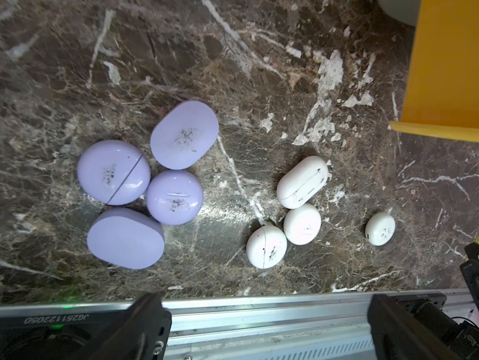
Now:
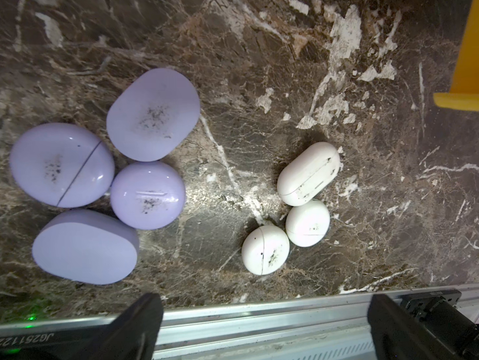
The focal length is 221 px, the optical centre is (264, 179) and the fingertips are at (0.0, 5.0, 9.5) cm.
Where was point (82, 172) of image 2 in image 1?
[129, 178]
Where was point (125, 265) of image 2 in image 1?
[154, 254]
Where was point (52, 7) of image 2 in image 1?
[115, 57]
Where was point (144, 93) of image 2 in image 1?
[179, 118]
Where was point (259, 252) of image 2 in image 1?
[261, 248]
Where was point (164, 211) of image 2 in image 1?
[187, 210]
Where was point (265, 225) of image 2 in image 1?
[266, 226]
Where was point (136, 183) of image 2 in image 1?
[166, 186]
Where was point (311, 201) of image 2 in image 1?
[305, 205]
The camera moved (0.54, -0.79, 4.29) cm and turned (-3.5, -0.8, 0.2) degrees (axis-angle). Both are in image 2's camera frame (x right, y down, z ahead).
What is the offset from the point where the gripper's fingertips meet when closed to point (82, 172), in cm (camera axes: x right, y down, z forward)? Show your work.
In image 1: (129, 178)
Lens distortion: small
Corrected for the turn = (129, 178) rotated by (3.5, 0.8, -0.2) degrees = (133, 165)
Parallax in x = 133 - 82 = 51 px
Pixels from centre = 133 - 264 = -131 px
Depth = (focal length * move right - pixels from centre * move ahead) / parallax = (221 * 0.54 - (-131) * 4.29) / 51 = (119.34 - (-561.99)) / 51 = 681.33 / 51 = 13.4 cm
Right of the camera = (x - centre x) * depth / focal length = (82 - 264) * 13.4 / 221 = -11.0 cm
Down from the camera = (y - centre y) * depth / focal length = (172 - 179) * 13.4 / 221 = -0.4 cm
From the fingertips = (right, down, depth) - fingertips = (-11.0, -0.4, 13.4) - (0.0, 5.0, 9.5) = (-11.0, -5.4, 3.9) cm
If I closed now, would that point be between the fingertips? no
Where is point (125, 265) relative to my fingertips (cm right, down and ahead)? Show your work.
In image 1: (154, 254)
Lens distortion: small
Corrected for the turn = (154, 254) rotated by (3.5, 0.8, -0.2) degrees = (160, 239)
Parallax in x = 160 - 125 = 35 px
Pixels from centre = 160 - 264 = -104 px
Depth = (focal length * move right - pixels from centre * move ahead) / parallax = (221 * 0.54 - (-104) * 4.29) / 35 = (119.34 - (-446.16)) / 35 = 565.5 / 35 = 16.2 cm
Right of the camera ~ -10.2 cm
Down from the camera ~ 5.8 cm
From the fingertips = (right, down, depth) - fingertips = (-10.2, 5.8, 16.2) - (0.0, 5.0, 9.5) = (-10.2, 0.8, 6.7) cm
If I closed now, would that point be between the fingertips? no
